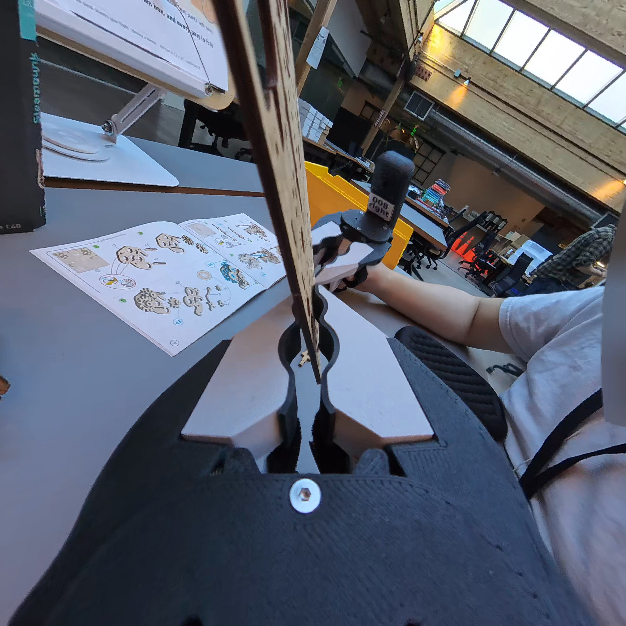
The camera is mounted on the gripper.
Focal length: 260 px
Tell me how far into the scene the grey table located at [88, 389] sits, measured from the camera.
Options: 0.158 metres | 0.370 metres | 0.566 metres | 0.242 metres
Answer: 0.158 metres
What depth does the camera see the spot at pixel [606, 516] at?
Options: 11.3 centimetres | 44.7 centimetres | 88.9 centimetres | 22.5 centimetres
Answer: 22.5 centimetres
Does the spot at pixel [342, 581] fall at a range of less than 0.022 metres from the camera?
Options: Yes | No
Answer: No
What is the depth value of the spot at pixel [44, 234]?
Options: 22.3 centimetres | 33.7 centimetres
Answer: 22.3 centimetres
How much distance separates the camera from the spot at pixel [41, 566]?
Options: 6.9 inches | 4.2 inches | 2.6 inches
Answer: 4.2 inches
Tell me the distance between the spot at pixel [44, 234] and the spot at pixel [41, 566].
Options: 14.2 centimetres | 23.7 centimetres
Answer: 23.7 centimetres
